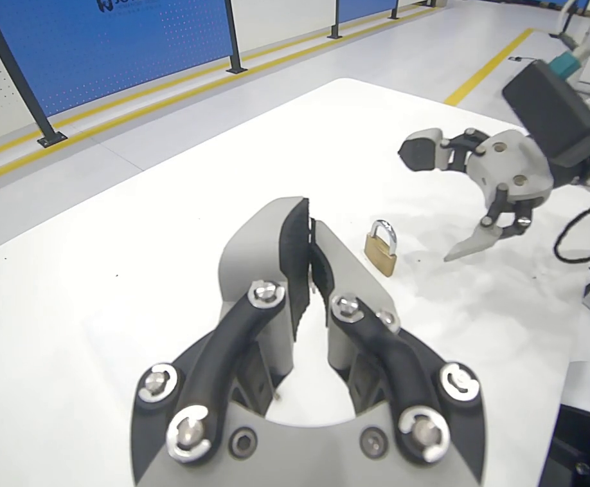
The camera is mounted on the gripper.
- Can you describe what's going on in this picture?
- Two robotic grippers are over a white tabletop, one in the foreground and another reaching in from the right, with a small object resting between them. Behind the table is a pale floor with yellow lines, along with blue and white panels held up by dark posts.
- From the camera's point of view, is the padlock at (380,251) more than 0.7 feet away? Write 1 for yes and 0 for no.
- 1
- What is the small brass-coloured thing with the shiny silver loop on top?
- It is a padlock standing on the white table.
